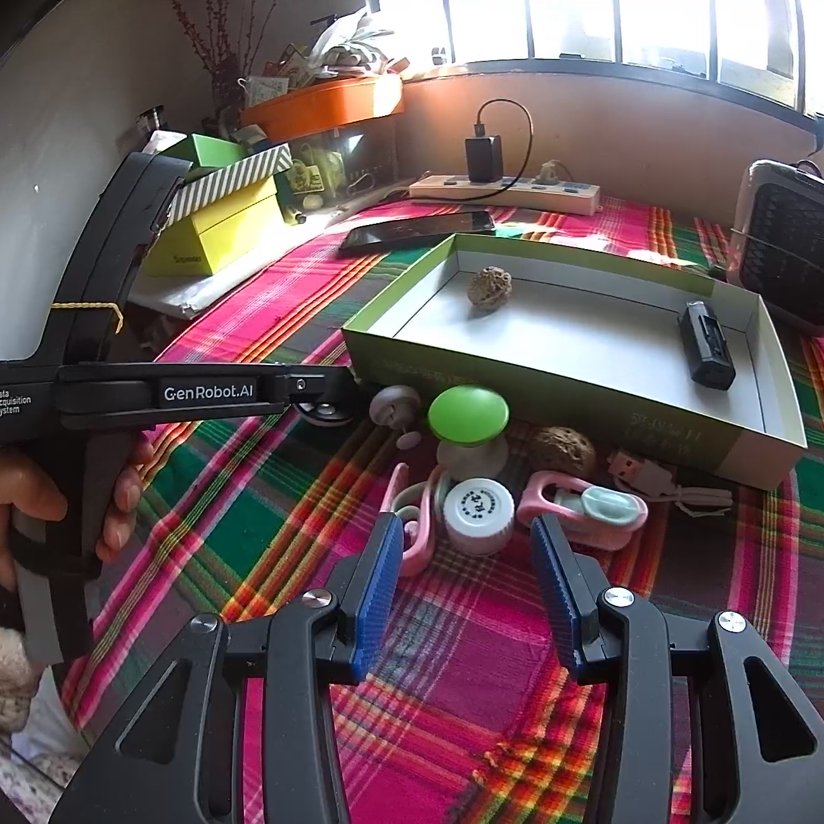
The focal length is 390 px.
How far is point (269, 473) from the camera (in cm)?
18.6
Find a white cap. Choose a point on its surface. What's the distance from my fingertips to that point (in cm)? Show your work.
Where the fingertips would meet: at (466, 533), depth: about 12.9 cm
White cap: at (478, 510), depth: about 14.4 cm
Ahead = object depth - fingertip depth = 14.4 - 12.9 = 1.5 cm
Right of the fingertips: about 0.5 cm
Down from the fingertips: about -0.5 cm
Straight-line distance = sqrt(ahead^2 + right^2 + down^2) = sqrt(1.5^2 + 0.5^2 + (-0.5)^2) = 1.7 cm
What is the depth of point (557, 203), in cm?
40.8
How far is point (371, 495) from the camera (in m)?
0.17
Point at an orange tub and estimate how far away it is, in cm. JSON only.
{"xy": [333, 104], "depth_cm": 39.6}
